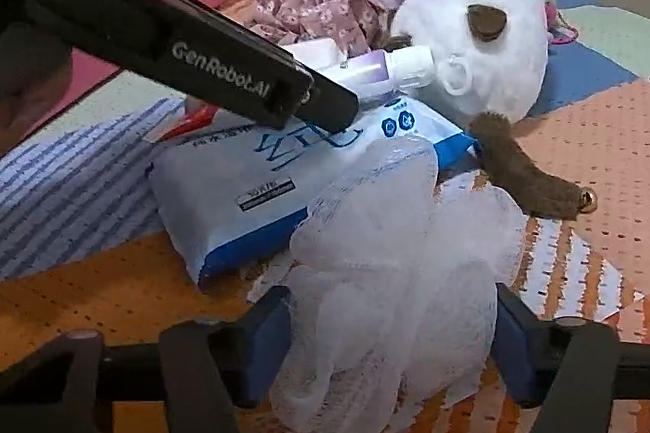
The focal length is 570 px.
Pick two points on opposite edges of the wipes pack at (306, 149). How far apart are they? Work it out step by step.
Actual size ≈ 11.1 cm
Edge pixels: (163, 220), (411, 98)
Size in pixels = √((411 − 163)² + (220 − 98)²) = 276 px
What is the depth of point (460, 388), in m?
0.152
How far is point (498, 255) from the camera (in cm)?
14.0
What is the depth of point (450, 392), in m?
0.152
